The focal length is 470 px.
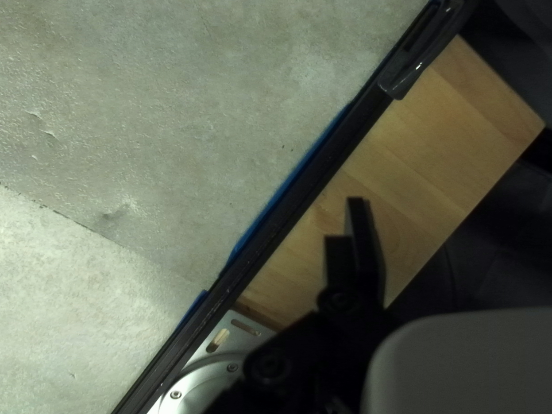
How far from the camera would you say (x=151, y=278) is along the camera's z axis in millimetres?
395

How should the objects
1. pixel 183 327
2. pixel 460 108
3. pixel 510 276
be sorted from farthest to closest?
pixel 510 276, pixel 183 327, pixel 460 108

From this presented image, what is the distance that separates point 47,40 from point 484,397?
1.107ft

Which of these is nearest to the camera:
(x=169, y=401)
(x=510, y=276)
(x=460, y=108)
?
(x=460, y=108)

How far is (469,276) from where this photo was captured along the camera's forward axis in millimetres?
1236

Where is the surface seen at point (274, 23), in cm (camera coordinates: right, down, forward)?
(-0.1, -13.0, 33.2)

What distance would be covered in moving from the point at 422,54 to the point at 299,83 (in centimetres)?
9.1

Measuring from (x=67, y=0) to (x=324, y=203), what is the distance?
23.3cm

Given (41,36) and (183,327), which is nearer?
(41,36)

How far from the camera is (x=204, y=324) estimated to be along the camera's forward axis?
15.70 inches

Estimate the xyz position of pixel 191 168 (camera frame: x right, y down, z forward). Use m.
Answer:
(-0.063, -0.029, 0.364)

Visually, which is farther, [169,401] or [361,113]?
[169,401]

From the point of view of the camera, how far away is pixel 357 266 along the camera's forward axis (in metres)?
0.112

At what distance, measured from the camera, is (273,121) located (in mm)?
359

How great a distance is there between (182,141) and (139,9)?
93 millimetres

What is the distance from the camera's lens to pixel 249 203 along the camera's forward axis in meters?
0.382

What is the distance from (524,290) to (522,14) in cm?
104.2

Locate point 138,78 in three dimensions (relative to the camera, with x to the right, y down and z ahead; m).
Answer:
(-0.095, -0.090, 0.334)

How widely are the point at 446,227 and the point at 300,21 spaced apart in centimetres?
22.1

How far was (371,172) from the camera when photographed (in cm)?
38.9

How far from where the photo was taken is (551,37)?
0.991ft

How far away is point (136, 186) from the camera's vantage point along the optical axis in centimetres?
36.4
